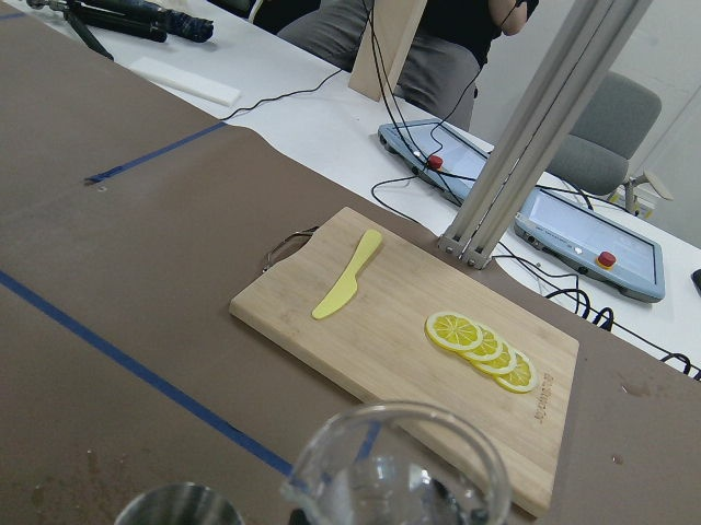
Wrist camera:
Question: Could you check if the spot at pixel (67, 263) is closer to the camera than 60 cm? (yes/no)
Answer: Yes

Question: Could you check if the spot at pixel (656, 236) is closer to the camera than 49 cm? (yes/no)
Answer: No

Question: Could you check if the spot at pixel (561, 77) is closer to the camera than 23 cm? (yes/no)
Answer: No

Question: Could you check if the spot at pixel (253, 305) is closer to the camera than 40 cm? (yes/no)
Answer: No

Question: Could you check if the spot at pixel (342, 435) is closer to the camera than 10 cm? (yes/no)
Answer: No

Question: Could you check if the spot at pixel (343, 458) is closer to the camera than 8 cm? (yes/no)
Answer: No

Question: camera to the spot at pixel (455, 189) distance pls
(Unit: centimeters)
Answer: 98.3 cm

Question: The spot at pixel (67, 263) from the spot at pixel (455, 189), distance? (Unit: centimeters)
Answer: 70.5 cm

